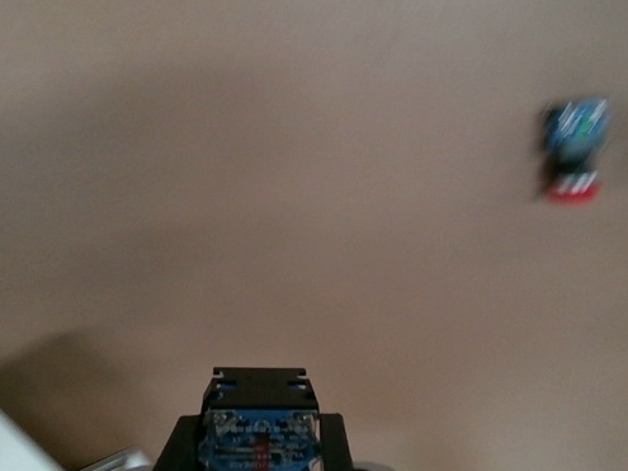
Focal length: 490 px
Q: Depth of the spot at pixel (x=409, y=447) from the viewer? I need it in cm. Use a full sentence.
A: The z-distance from the camera to the spot at pixel (x=409, y=447) is 53.4 cm.
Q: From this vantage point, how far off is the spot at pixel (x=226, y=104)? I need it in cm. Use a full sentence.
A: The distance between the lens and the spot at pixel (x=226, y=104) is 38.5 cm.
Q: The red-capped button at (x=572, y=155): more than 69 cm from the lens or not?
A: No.
